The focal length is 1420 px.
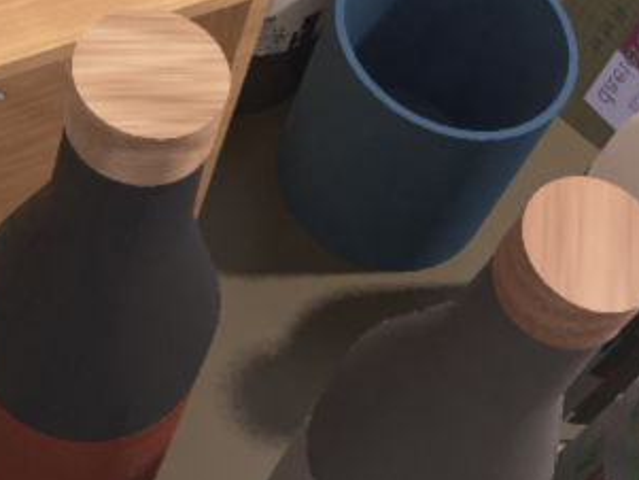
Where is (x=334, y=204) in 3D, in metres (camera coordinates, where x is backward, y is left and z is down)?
(-0.508, -0.005, -0.013)

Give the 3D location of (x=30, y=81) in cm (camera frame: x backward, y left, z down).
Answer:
(-52.8, 10.7, -5.9)

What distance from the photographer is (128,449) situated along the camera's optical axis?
36.4cm

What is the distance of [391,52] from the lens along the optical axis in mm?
550

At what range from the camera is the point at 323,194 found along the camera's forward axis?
1.668 ft

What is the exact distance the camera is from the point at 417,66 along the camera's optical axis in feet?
1.826

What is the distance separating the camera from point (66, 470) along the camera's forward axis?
0.369 m

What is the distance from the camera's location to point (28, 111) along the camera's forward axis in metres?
0.521

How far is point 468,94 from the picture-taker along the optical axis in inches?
21.78

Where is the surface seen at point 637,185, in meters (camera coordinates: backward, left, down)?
(-0.413, -0.093, -0.016)

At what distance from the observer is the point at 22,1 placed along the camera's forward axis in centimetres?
35.8

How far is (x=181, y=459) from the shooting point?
47.8 centimetres
